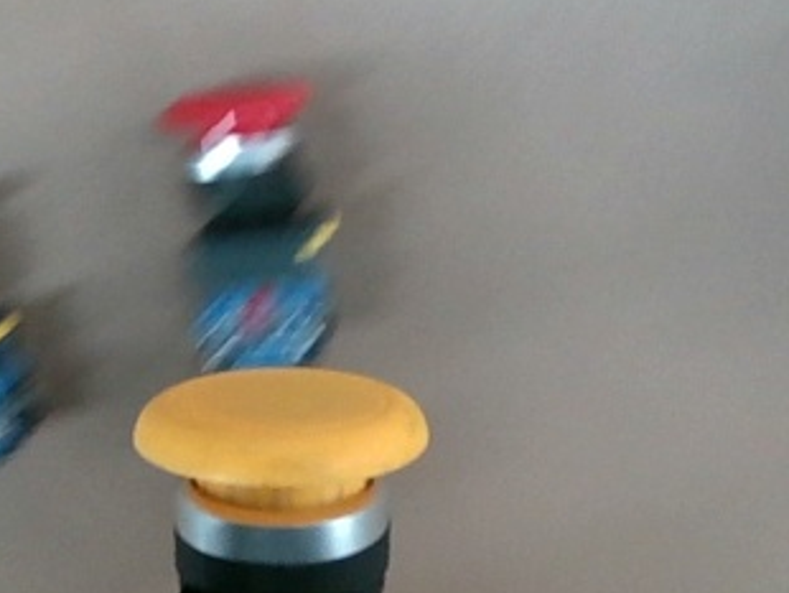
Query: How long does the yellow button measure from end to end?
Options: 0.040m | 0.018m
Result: 0.040m
